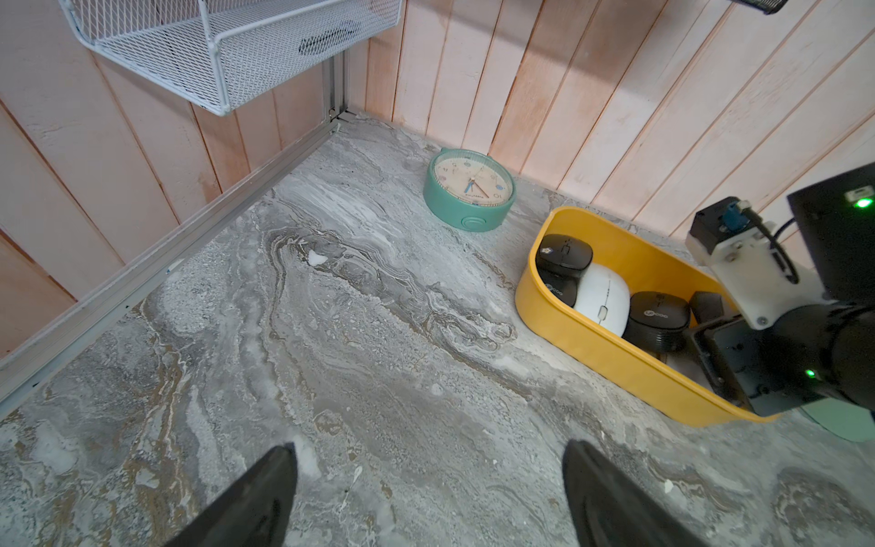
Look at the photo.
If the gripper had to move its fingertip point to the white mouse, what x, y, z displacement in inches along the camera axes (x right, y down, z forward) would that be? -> (7.0, -1.5, 8.6)
